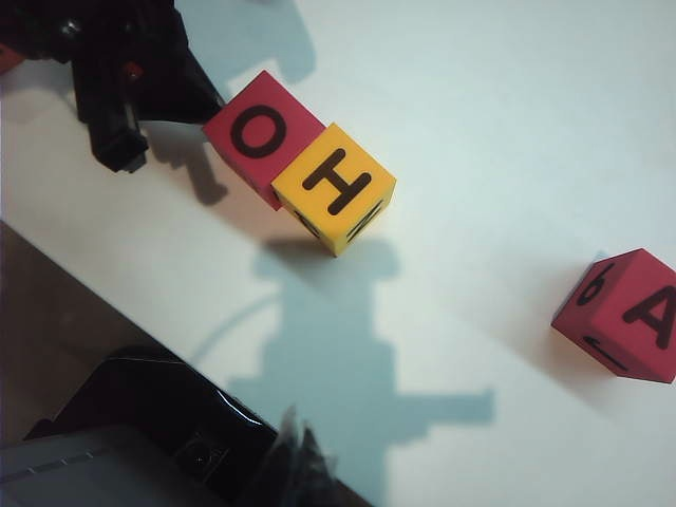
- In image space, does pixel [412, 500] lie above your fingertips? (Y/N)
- N
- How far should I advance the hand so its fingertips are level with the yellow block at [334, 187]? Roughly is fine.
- 18cm
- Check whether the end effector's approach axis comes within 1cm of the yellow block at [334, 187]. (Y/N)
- N
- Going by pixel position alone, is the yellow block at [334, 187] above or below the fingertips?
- above
